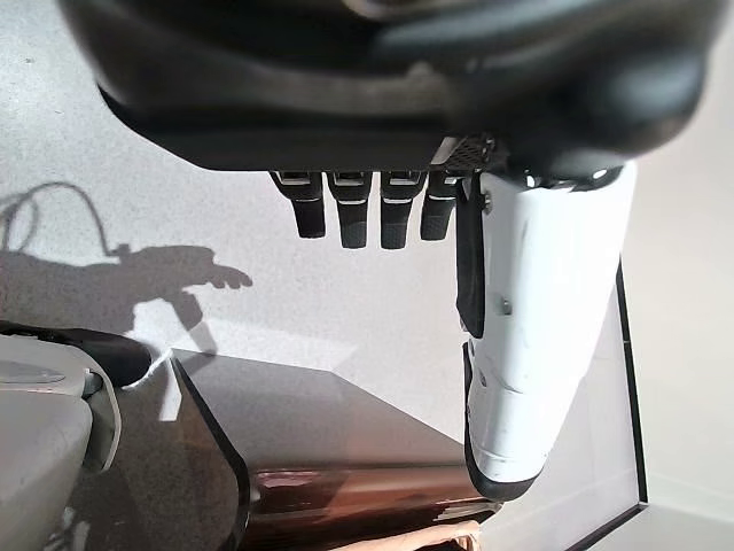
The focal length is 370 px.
Between the point at (321, 315) and the point at (673, 484), the greater distance from the camera belongs to the point at (673, 484).
From the lens, the point at (382, 497) is about 26 cm away.
Seen from the camera, of the point at (421, 490) and the point at (150, 439) the further one is the point at (150, 439).
